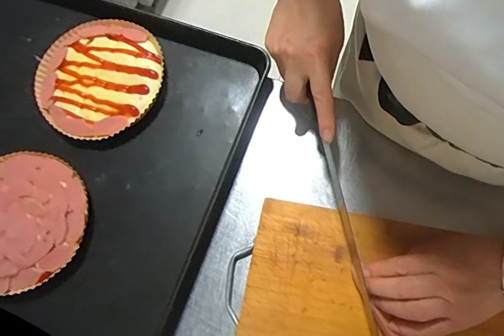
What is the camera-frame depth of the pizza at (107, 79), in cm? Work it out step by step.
Edges: (33, 81), (163, 81)
Real span parallel to the image plane ~ 15.5 cm
Span in the image = 163 - 33 = 130 px
Focal length ~ 380 px
Depth = focal length * real span / span in the image = 380 * 15.5 / 130 = 45.3 cm
